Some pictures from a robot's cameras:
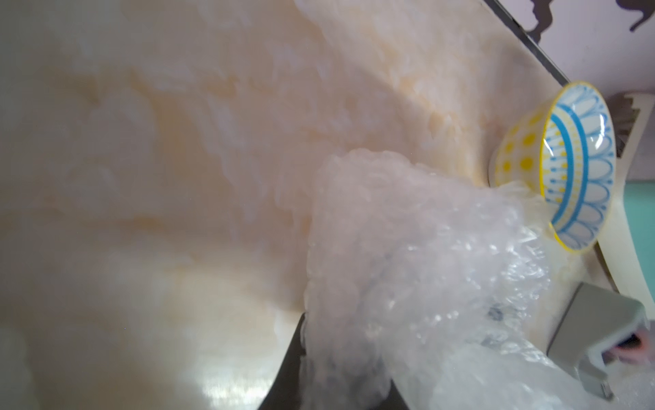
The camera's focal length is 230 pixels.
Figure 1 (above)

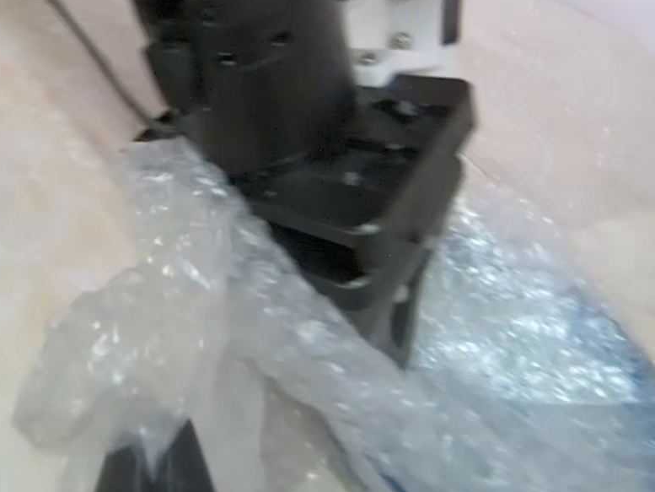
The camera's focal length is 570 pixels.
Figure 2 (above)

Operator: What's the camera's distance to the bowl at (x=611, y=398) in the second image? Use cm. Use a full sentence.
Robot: Relative to the camera, the bowl at (x=611, y=398) in the second image sits at a depth of 23.3 centimetres.
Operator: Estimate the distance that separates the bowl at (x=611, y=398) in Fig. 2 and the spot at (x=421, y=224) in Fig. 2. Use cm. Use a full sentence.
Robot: Measured in 3D, the distance from the bowl at (x=611, y=398) in Fig. 2 to the spot at (x=421, y=224) in Fig. 2 is 9.7 centimetres.
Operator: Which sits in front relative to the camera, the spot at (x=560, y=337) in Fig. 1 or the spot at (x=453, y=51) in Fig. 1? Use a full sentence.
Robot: Of the spot at (x=560, y=337) in Fig. 1 and the spot at (x=453, y=51) in Fig. 1, the camera is closer to the spot at (x=453, y=51) in Fig. 1.
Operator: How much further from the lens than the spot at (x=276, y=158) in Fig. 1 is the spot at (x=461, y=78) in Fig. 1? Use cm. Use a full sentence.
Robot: The depth of the spot at (x=461, y=78) in Fig. 1 exceeds that of the spot at (x=276, y=158) in Fig. 1 by 5.9 centimetres.
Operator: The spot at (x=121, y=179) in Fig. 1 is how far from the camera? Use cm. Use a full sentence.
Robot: The estimated depth of the spot at (x=121, y=179) in Fig. 1 from the camera is 10.1 centimetres.
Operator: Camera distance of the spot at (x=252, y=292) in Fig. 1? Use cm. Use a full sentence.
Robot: The distance between the lens and the spot at (x=252, y=292) in Fig. 1 is 12.5 centimetres.
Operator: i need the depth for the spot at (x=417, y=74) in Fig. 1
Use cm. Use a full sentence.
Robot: Looking through the camera, the spot at (x=417, y=74) in Fig. 1 is about 16.7 centimetres away.
